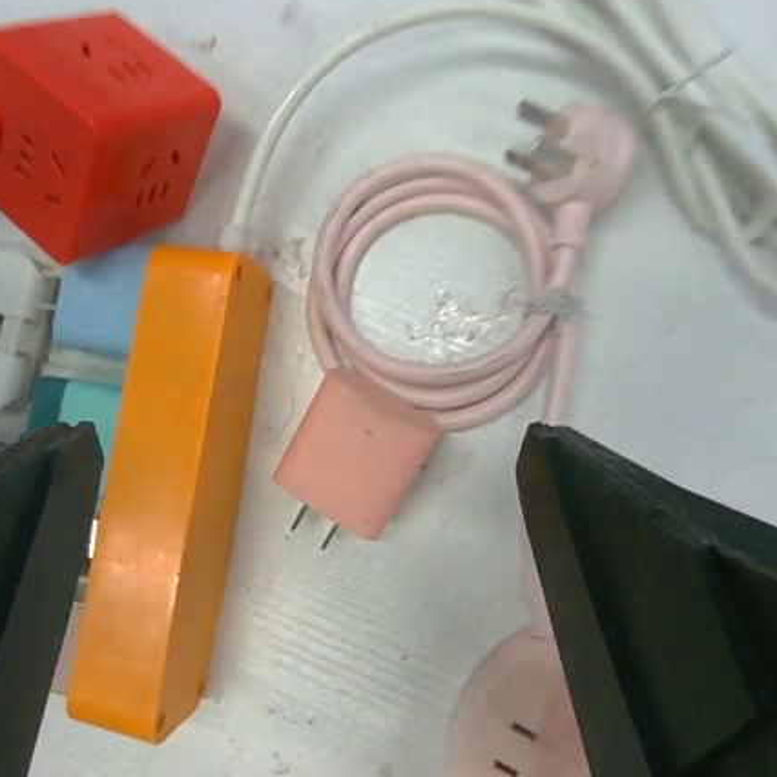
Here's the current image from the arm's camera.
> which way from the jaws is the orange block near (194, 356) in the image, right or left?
Left
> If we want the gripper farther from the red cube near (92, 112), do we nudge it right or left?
Right
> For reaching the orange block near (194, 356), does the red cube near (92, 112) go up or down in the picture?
Down
